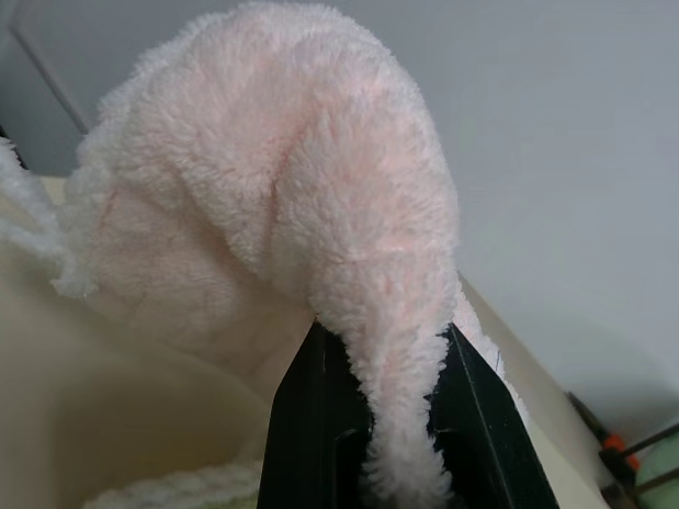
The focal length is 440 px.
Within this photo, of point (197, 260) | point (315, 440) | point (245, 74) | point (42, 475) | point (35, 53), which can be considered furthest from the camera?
point (35, 53)

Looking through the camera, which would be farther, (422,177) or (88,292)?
(88,292)

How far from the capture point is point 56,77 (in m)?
0.796

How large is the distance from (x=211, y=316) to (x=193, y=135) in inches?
1.91

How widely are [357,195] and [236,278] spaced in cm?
4.7

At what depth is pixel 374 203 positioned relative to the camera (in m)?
0.066

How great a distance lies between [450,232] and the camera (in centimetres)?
7.0

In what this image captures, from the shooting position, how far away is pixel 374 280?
63 millimetres

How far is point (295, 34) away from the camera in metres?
0.079

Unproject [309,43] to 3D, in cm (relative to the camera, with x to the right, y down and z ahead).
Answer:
(-0.5, -3.8, 7.7)

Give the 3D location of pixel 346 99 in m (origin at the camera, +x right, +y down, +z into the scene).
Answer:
(0.001, -0.025, 0.071)

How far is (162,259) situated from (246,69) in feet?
0.163

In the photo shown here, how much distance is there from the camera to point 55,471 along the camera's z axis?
125 mm

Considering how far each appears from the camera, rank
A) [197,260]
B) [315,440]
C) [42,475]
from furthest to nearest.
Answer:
[42,475]
[197,260]
[315,440]

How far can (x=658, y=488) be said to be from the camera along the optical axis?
453mm

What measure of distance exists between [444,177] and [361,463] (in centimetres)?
4.6

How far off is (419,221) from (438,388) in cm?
2.5

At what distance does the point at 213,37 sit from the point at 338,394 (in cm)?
6.6

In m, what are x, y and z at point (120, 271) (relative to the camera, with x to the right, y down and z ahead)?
(-0.054, 0.004, 0.105)

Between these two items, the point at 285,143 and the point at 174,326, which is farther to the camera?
the point at 174,326

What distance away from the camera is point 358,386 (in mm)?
61

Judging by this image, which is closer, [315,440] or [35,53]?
[315,440]

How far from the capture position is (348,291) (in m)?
0.065
